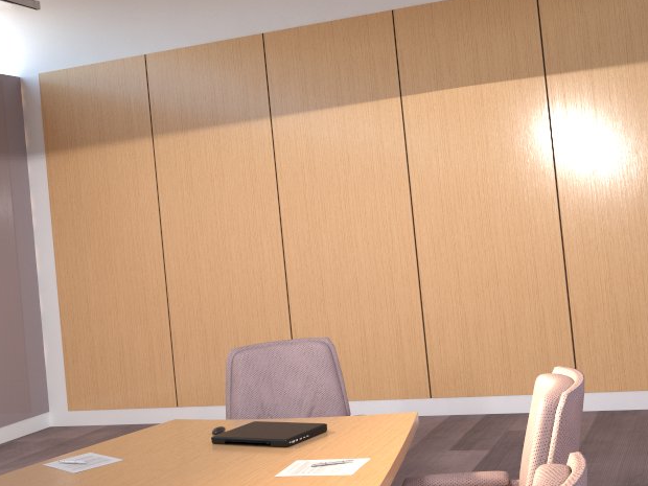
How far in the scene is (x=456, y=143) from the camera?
6716 millimetres

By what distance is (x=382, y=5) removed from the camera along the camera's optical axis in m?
6.90

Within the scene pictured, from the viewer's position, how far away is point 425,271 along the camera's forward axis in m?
6.85

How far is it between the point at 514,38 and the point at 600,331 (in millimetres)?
2166

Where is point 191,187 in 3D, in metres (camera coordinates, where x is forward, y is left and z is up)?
(7.60, 1.07, 0.45)

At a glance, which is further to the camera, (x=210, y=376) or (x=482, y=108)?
(x=210, y=376)

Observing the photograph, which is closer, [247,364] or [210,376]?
[247,364]

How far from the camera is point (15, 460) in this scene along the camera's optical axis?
23.0 ft

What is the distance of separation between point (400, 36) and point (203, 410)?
3379 millimetres

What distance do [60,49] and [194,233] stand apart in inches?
80.4

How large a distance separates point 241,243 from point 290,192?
0.58 meters

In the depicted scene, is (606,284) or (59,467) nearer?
(59,467)

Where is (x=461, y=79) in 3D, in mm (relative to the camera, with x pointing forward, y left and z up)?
(6676, -1003, 1191)

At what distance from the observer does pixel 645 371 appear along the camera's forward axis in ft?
20.6

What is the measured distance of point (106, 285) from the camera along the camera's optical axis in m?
7.97

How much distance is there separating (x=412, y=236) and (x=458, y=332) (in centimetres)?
78

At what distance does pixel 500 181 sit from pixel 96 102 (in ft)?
11.6

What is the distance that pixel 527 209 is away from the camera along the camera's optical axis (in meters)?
6.53

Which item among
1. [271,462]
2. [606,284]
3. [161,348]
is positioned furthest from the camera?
[161,348]

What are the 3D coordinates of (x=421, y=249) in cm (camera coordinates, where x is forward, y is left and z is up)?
(686, -73, -5)

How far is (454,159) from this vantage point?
6.73 meters

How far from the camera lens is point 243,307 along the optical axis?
747 cm

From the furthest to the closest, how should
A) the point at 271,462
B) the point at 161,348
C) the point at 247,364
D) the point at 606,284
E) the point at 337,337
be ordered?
the point at 161,348 > the point at 337,337 > the point at 606,284 > the point at 247,364 > the point at 271,462
